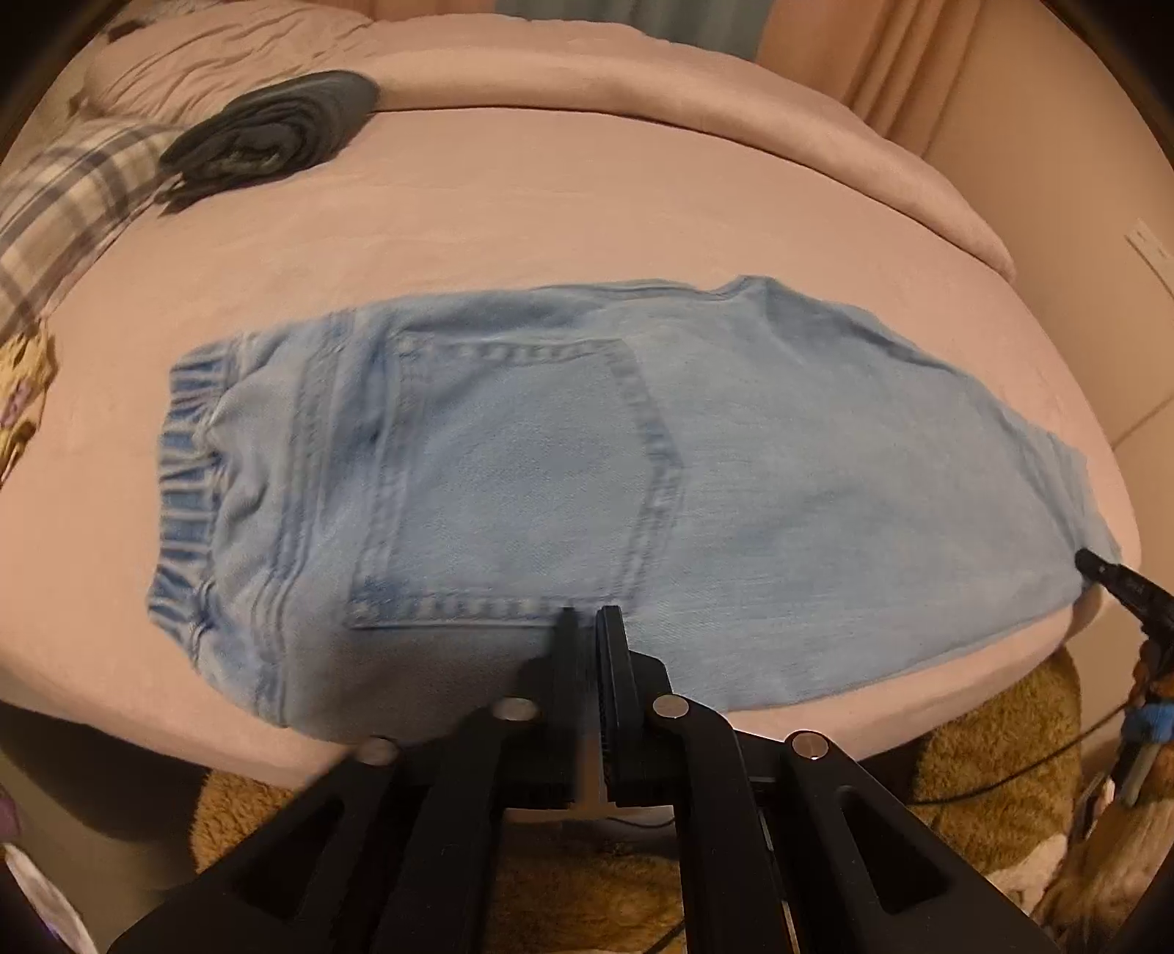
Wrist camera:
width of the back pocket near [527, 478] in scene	9.6 centimetres
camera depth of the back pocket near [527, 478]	13.0 centimetres
